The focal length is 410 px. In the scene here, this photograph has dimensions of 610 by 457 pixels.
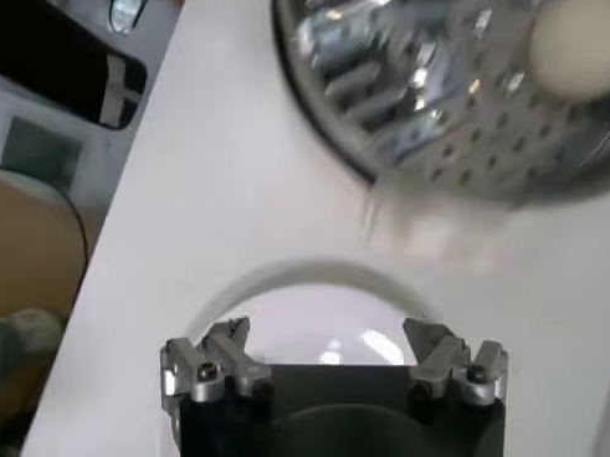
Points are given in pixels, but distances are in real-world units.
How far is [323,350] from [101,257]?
25.5 cm

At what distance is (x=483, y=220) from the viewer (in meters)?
0.46

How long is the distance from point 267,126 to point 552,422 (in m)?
0.46

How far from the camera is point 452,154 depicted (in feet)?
1.00

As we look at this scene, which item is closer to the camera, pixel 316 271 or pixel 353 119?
pixel 353 119

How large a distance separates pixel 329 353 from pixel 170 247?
0.20 metres

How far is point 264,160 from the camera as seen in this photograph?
44.9 centimetres

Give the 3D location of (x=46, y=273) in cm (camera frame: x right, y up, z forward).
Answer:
(-71.4, -12.5, 113.5)

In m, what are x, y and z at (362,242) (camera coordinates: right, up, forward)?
(0.062, -0.016, 0.450)

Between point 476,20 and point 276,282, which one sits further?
point 276,282

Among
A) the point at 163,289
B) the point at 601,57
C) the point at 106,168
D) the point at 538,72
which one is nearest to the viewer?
the point at 601,57

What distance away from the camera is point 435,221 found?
17.90 inches

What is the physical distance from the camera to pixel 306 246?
0.45 metres

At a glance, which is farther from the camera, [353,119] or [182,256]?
[182,256]

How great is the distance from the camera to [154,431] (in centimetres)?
43.1

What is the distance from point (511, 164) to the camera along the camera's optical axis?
307mm

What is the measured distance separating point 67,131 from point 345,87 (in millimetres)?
872

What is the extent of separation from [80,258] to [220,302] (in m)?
0.88

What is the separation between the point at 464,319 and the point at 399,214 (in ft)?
0.45

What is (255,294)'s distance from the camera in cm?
44.2

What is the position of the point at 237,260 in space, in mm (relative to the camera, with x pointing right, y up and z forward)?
(-72, -34, 443)

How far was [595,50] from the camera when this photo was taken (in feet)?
0.89

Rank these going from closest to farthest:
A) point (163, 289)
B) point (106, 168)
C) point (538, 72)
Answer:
point (538, 72) < point (163, 289) < point (106, 168)
